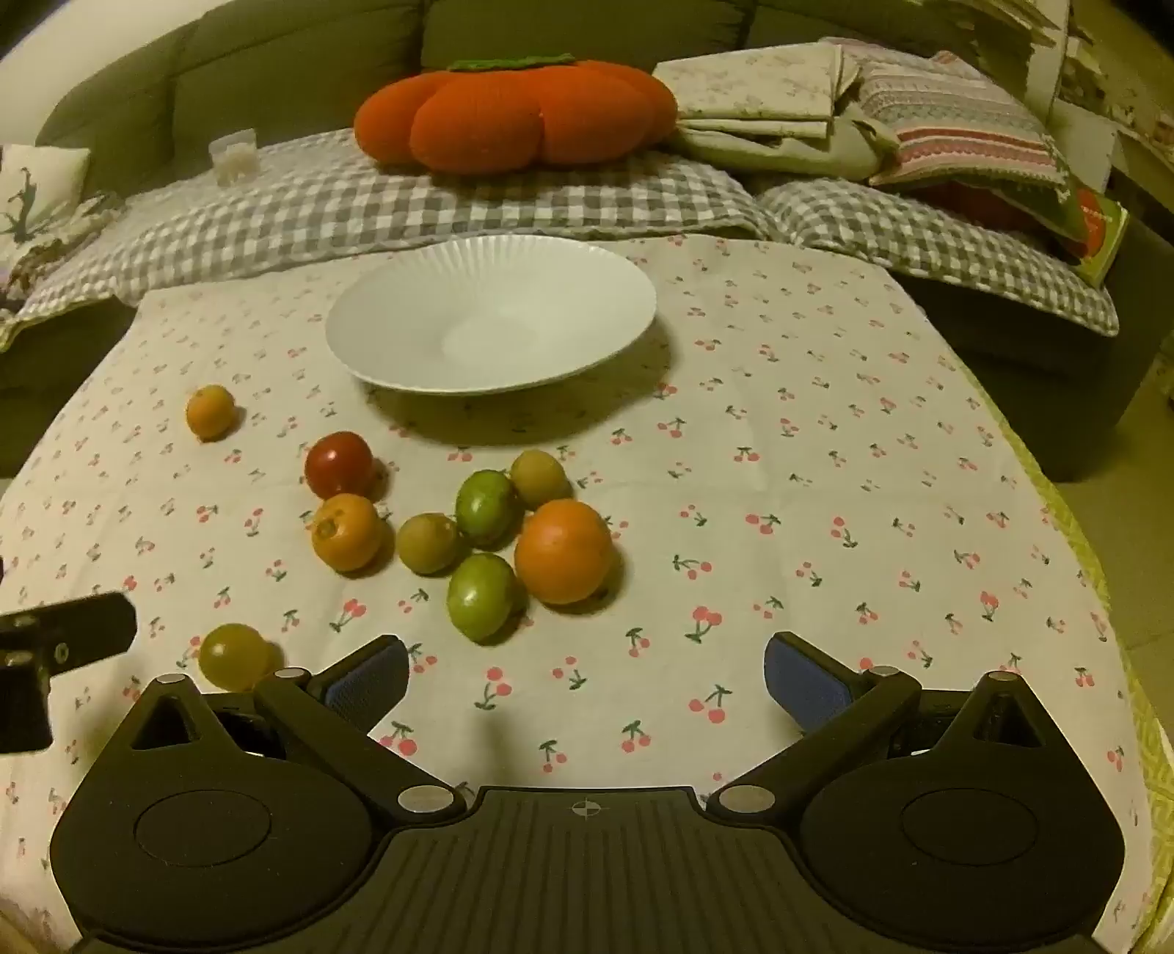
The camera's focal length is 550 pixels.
How wide do my fingers need to spread to hold the fruit near (564, 555), in centimeters? No need to be exact. ~4 cm
Depth of the white plate from the viewer, in centimeters? No need to be exact. ~37 cm
When you look at this photo, can you tell me which of the two, the fruit near (564, 555) or the orange pumpkin cushion near (569, 114), is positioned farther away from the camera that took it? the orange pumpkin cushion
